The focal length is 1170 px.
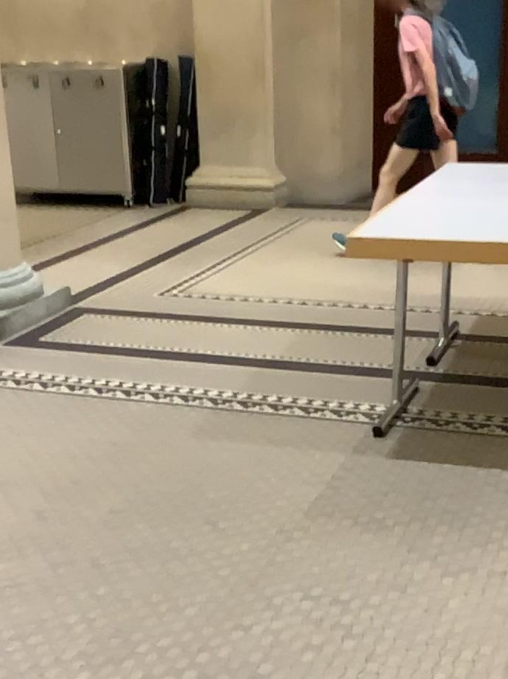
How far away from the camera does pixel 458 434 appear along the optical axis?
13.3 ft

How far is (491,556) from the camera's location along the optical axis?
125 inches

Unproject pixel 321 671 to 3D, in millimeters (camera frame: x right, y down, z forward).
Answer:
(155, 765, 2645)

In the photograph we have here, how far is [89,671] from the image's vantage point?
2.68m

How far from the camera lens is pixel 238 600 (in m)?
2.99

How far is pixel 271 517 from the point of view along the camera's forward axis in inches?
137

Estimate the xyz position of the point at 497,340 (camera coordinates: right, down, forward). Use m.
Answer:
(1.02, 0.01, 4.90)

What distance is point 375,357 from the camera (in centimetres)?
487

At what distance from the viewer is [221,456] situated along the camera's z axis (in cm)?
395

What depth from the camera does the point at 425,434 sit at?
4049mm

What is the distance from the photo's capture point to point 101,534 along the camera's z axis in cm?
339
